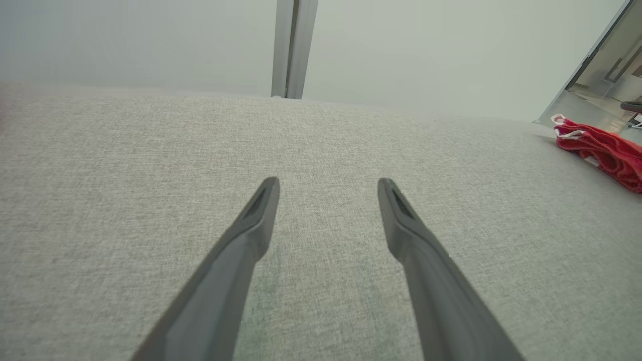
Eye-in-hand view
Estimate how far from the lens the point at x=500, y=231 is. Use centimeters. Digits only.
17.6
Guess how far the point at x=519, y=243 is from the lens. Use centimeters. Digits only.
17.1
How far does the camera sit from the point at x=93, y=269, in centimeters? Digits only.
10.4
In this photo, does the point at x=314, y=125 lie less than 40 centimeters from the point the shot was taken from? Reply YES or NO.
YES.
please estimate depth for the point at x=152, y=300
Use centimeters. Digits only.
10.1
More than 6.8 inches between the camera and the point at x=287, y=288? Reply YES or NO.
NO.
